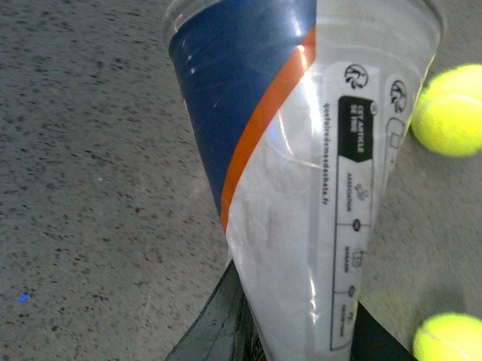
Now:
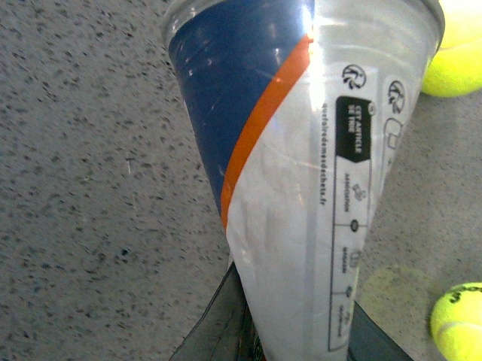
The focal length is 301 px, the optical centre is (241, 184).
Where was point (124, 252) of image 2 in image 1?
[118, 58]
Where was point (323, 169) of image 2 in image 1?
moved
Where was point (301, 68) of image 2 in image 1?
moved
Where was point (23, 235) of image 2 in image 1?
[32, 44]
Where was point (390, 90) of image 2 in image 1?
moved
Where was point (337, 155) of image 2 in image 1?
moved
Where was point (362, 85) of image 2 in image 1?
moved
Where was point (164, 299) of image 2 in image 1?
[160, 96]
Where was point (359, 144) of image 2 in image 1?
moved
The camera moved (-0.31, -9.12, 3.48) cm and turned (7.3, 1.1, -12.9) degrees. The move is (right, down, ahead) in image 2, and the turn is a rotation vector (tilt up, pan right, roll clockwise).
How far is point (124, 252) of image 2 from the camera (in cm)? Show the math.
Match in image 1: (118, 58)
Lens distortion: small
Without the rotation = (118, 58) rotated by (-7.3, -1.1, 12.9) degrees = (143, 77)
Shift in y = 77 − 252 = -175 px
Pixels from centre = 77 − 184 = -107 px
Depth = (focal length × move down − pixels from centre × move ahead) / shift = (301 × (-9.12) − (-107) × 3.48) / (-175) = (-2745.12 − (-372.36)) / (-175) = -2372.76 / (-175) = 13.6 cm
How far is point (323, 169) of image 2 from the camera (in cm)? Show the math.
Match in image 1: it moved, so can't triangulate
Estimated depth ≈ 6.2 cm
